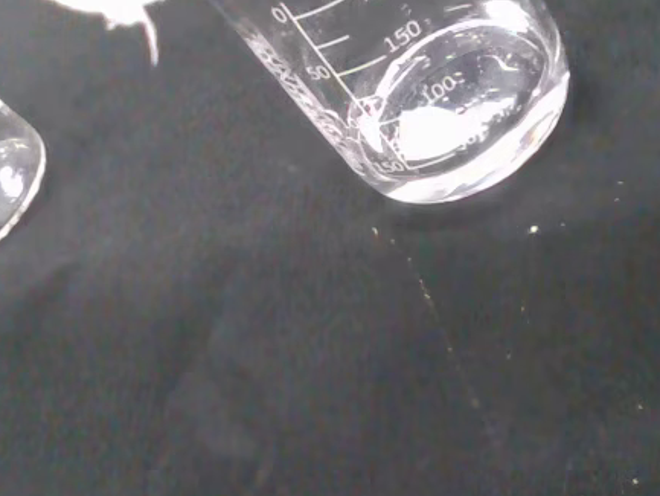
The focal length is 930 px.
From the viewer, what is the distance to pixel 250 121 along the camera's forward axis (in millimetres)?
295

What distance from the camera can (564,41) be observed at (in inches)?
9.48

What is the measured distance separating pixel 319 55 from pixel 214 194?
0.097 metres

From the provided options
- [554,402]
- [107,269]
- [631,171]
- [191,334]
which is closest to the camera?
[554,402]

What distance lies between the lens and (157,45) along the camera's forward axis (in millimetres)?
350

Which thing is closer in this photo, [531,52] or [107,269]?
[531,52]

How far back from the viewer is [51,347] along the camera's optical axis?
28.6 cm

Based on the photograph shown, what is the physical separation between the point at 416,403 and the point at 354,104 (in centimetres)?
6.8

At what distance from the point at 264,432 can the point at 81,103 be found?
0.598 feet

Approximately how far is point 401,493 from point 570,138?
0.307ft

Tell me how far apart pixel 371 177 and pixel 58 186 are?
142mm

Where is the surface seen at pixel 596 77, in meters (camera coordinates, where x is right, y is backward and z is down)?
(0.066, -0.229, -0.042)

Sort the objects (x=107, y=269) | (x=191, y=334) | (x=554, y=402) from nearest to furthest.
(x=554, y=402) < (x=191, y=334) < (x=107, y=269)

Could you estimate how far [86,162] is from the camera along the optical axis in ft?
1.092

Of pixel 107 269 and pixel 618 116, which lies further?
pixel 107 269

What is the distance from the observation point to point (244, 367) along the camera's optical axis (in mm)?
239

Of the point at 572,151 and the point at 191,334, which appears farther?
the point at 191,334

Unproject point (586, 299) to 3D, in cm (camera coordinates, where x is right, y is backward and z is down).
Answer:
(5.5, -19.7, 1.1)

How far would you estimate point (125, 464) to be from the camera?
9.56 inches

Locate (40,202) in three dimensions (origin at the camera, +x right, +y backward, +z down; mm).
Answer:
(-101, -334, -16)

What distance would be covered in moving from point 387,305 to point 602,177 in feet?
0.193

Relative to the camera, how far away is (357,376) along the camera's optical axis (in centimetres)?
21.9

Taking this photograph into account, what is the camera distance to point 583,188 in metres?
0.213
